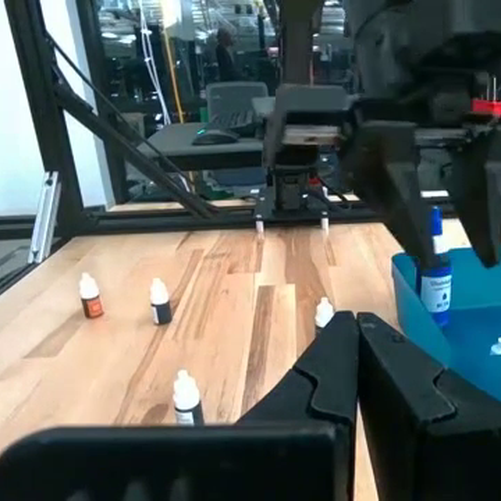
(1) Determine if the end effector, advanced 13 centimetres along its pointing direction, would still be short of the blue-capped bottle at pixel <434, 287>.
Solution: yep
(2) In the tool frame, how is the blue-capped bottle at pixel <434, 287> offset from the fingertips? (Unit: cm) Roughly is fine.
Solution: right 11 centimetres, down 13 centimetres, forward 30 centimetres
